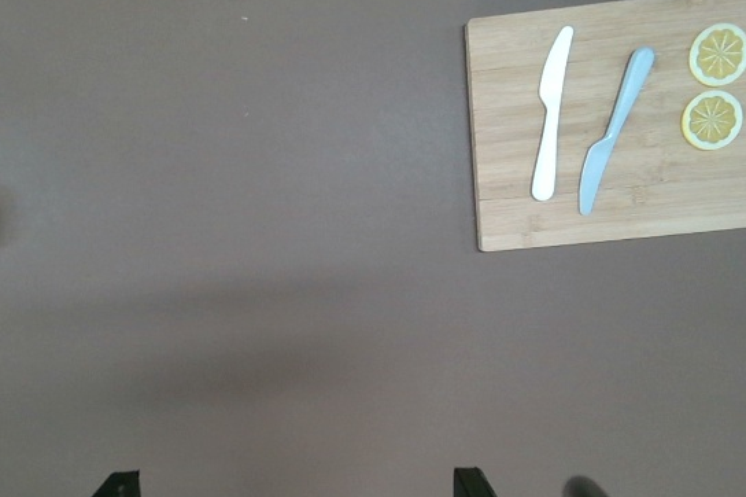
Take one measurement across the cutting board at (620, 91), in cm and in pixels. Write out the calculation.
Real span ≈ 23.5 cm
Edge pixels: (612, 3), (634, 236)
Apparent span = √((634 − 612)² + (236 − 3)²) = 234 px
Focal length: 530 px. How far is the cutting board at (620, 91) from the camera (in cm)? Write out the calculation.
Distance from the camera = focal length × real span ÷ apparent span = 530 × 23.5 ÷ 234 = 53.2 cm
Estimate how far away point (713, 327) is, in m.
0.58
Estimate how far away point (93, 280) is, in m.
0.61
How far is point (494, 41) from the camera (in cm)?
53.6
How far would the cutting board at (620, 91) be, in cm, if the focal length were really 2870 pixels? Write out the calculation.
Distance from the camera = focal length × real span ÷ apparent span = 2870 × 23.5 ÷ 234 = 288.2 cm
